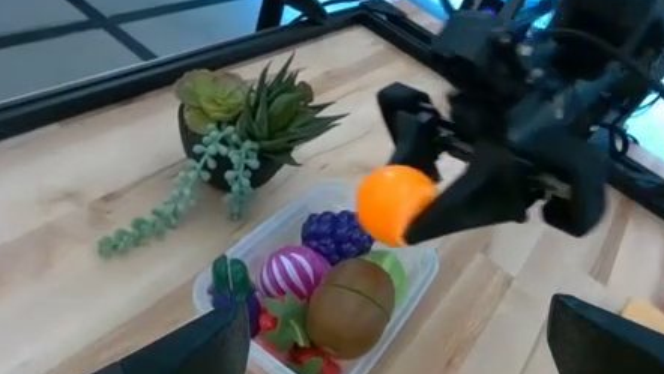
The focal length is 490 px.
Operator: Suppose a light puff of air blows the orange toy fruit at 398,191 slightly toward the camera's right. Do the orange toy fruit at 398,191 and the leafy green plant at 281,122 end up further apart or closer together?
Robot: further apart
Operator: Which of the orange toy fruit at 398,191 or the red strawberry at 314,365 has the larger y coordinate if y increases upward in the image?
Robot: the orange toy fruit
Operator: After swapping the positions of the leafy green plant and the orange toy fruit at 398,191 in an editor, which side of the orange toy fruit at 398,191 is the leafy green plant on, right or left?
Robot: right
